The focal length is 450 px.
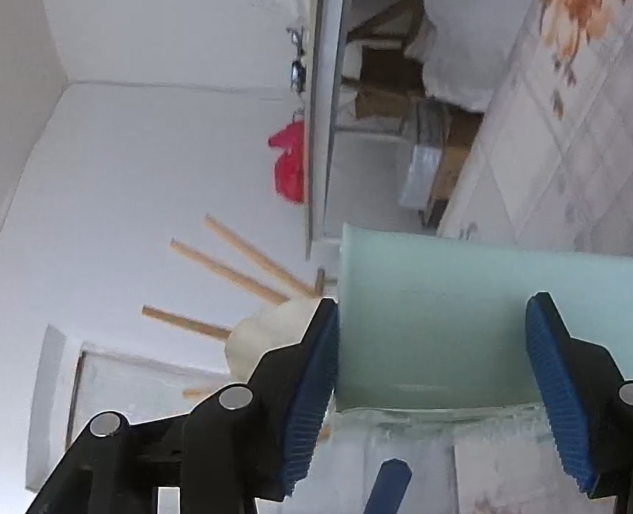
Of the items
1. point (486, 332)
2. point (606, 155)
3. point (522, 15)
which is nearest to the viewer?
point (486, 332)

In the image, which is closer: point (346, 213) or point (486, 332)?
point (486, 332)

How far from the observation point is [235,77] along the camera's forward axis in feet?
9.116

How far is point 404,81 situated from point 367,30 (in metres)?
0.308

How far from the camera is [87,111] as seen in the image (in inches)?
113.84

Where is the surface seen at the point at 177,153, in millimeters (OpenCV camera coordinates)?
(-896, -612, 2703)

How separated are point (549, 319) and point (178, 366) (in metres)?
2.308

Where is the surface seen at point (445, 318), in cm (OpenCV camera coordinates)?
(3.6, 1.8, 12.3)

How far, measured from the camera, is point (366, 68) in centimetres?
204.5

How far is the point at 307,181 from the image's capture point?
52.11 inches

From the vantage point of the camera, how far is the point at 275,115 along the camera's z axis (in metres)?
2.809

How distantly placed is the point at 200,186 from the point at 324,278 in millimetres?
954

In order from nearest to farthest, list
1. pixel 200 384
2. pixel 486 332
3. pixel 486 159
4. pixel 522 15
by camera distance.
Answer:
pixel 486 332 < pixel 486 159 < pixel 522 15 < pixel 200 384

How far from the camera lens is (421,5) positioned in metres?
1.652

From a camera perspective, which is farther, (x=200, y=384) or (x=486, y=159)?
(x=200, y=384)

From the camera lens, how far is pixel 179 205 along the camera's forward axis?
2.538 m

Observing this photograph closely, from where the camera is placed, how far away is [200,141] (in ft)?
8.990

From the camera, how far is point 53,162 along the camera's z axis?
2709 millimetres

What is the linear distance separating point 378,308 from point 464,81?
142.3cm

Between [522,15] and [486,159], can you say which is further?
[522,15]

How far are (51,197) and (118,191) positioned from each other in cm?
53.0

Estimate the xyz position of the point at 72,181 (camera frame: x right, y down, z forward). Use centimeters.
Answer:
(-164.0, -42.5, 264.4)

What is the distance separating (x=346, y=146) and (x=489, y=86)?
1.308 m
